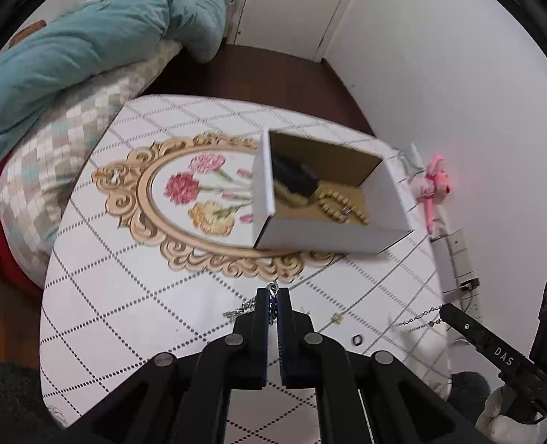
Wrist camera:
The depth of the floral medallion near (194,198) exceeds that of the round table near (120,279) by 2.8 in.
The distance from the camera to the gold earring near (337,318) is 9.2 in.
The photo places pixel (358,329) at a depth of 9.2 in.
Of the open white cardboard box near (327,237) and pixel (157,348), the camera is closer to pixel (157,348).
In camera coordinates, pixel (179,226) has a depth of 9.3 in.
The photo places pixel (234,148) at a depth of 12.4 in.
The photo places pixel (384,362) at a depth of 2.4 in.
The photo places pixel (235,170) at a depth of 11.7 in.
